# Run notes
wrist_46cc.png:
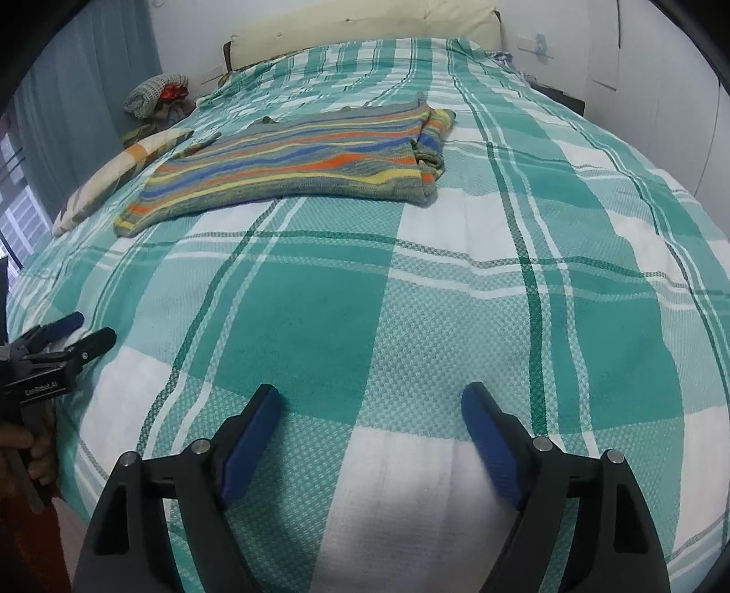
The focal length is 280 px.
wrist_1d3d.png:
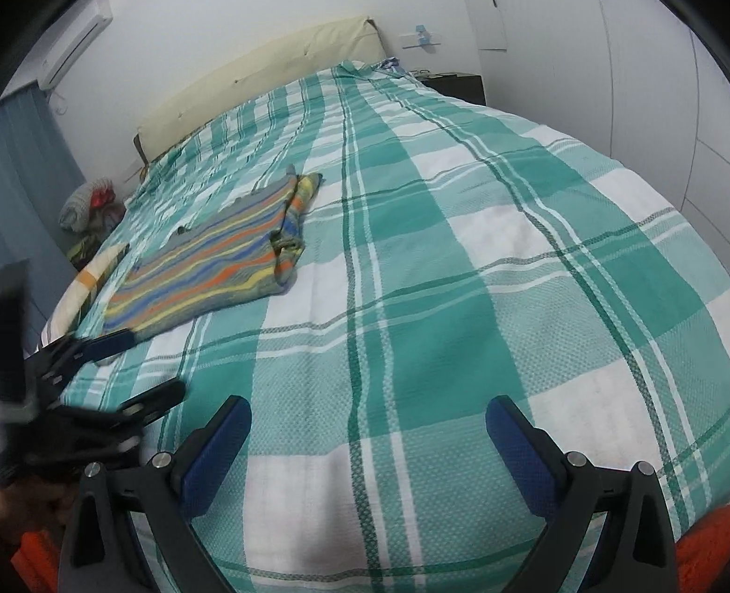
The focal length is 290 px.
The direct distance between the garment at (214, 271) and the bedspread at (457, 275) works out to 26.6cm.
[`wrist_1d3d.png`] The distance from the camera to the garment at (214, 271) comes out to 30.5cm.
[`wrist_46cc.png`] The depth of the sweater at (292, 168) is 20.9cm.
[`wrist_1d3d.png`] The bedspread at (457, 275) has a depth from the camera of 20.5cm.
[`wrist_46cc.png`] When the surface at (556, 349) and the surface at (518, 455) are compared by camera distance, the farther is the surface at (556, 349).
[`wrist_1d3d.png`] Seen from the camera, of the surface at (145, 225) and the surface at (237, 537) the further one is the surface at (145, 225).
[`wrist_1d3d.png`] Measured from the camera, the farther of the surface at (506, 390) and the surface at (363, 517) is the surface at (506, 390).
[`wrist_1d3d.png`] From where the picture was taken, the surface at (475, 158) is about 31.5cm away.
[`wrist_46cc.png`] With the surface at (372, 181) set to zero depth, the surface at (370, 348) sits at -6.6cm.
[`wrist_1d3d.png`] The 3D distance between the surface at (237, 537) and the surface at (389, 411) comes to 12.8cm.
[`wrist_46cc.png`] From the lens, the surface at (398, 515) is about 7.6cm away.
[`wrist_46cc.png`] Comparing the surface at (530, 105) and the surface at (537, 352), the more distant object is the surface at (530, 105).
